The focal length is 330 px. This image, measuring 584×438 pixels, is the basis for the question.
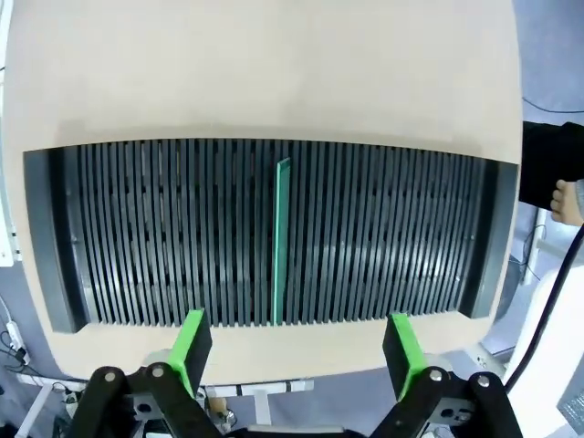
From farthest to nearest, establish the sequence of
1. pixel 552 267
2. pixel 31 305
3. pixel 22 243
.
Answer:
pixel 552 267 → pixel 31 305 → pixel 22 243

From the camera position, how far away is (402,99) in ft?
0.970

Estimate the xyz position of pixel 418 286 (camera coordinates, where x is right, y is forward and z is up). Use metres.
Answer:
(0.136, 0.329, -0.063)

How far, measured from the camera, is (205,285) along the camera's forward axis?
0.293 m

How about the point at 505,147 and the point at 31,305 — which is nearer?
the point at 505,147

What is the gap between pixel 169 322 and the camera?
0.298m

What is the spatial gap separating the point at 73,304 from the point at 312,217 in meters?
0.246

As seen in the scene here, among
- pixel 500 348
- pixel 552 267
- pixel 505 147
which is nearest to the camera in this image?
pixel 505 147

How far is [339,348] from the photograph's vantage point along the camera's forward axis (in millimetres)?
357

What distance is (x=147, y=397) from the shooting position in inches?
3.37

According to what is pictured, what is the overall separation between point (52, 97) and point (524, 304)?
223.7cm

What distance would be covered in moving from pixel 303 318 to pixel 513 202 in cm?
25.5

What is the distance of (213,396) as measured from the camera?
1.384 metres

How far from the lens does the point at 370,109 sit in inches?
11.58

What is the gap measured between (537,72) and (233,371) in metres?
1.838

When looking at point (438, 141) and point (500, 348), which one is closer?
point (438, 141)

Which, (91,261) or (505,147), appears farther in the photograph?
(505,147)

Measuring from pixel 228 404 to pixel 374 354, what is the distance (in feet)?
4.524

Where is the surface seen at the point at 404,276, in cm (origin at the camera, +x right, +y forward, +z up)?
(11.7, 32.0, -4.9)

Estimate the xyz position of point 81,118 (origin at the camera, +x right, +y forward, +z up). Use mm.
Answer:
(-200, 255, 105)

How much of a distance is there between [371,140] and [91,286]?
0.310 m

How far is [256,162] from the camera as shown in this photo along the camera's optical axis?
271 mm

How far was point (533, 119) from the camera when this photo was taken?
1.262 metres
